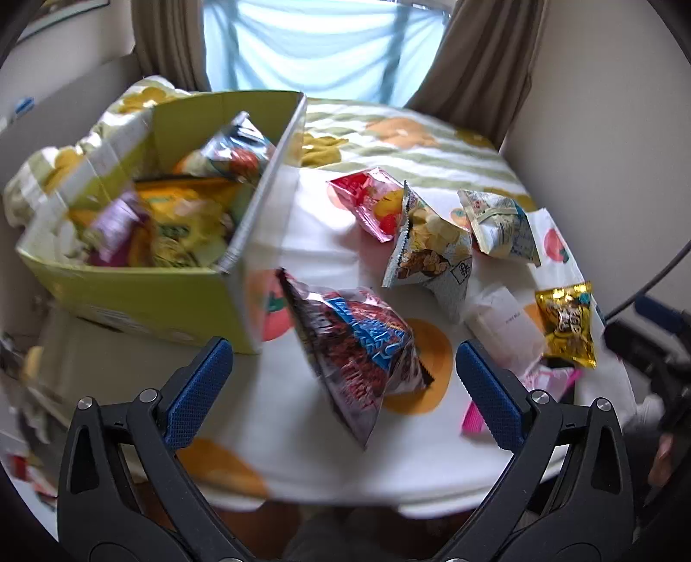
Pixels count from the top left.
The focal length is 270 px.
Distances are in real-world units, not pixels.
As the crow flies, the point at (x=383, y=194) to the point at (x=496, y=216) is 0.147 m.
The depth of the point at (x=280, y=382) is 0.197 m.
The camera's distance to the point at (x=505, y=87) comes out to 0.959 m.
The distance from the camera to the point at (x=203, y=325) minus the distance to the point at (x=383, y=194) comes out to -0.113 m.
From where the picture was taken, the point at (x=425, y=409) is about 0.196 m away.
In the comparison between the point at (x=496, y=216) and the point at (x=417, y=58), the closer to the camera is the point at (x=496, y=216).
